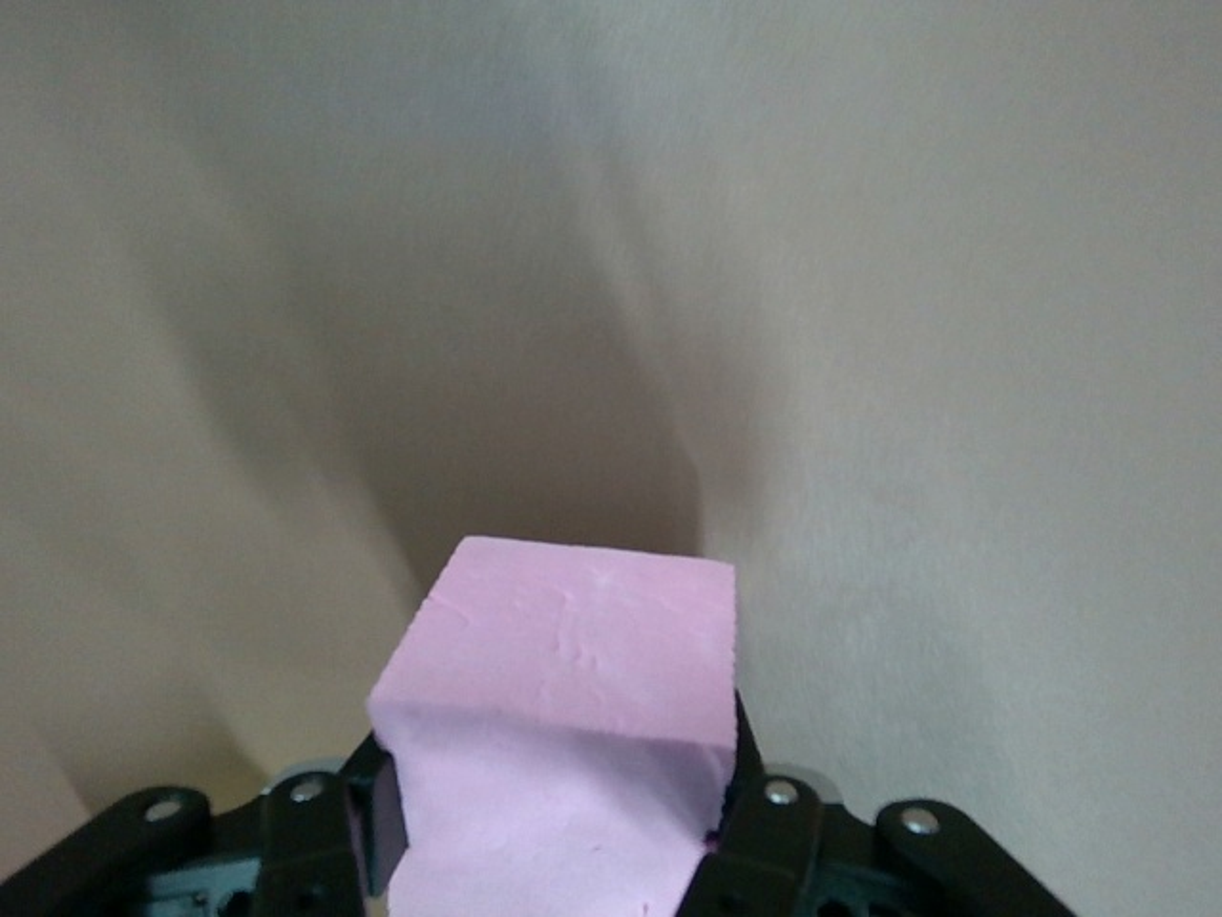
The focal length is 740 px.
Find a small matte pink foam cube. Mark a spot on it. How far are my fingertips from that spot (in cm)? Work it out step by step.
Where the fingertips would meet: pixel (570, 746), depth ≈ 16.4 cm
Small matte pink foam cube: pixel (554, 696), depth ≈ 12.0 cm
Ahead = object depth - fingertip depth = 12.0 - 16.4 = -4.4 cm
Right of the fingertips ≈ 0.0 cm
Down from the fingertips ≈ -2.5 cm
Straight-line distance = sqrt(ahead^2 + right^2 + down^2) = sqrt((-4.4)^2 + 0.0^2 + (-2.5)^2) = 5.1 cm
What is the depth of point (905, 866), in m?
0.10
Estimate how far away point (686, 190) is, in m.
0.17
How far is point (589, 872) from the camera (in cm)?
12.5
